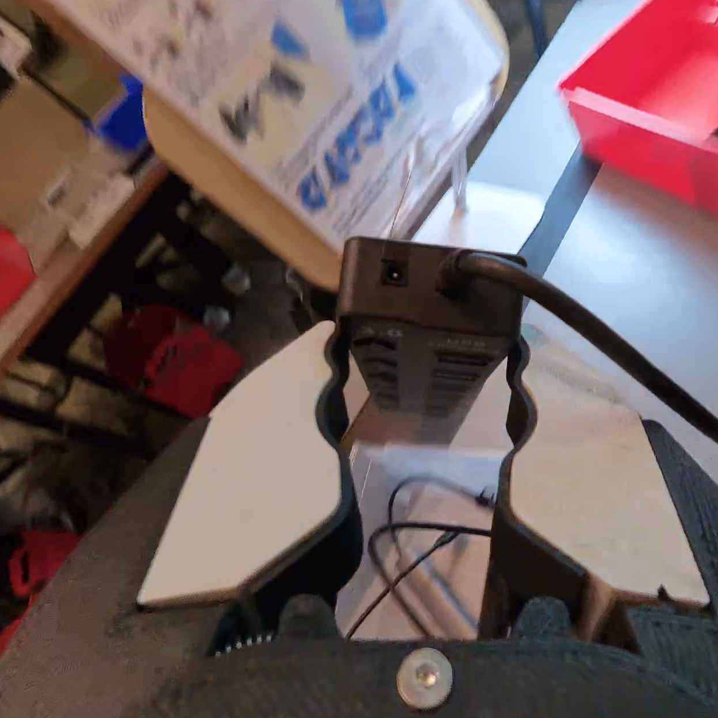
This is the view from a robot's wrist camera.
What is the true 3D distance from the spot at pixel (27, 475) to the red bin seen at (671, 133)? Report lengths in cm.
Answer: 287.5 centimetres
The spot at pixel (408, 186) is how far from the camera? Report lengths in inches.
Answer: 18.5 inches
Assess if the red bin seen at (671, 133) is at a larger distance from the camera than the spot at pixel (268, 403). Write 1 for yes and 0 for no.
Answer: 1
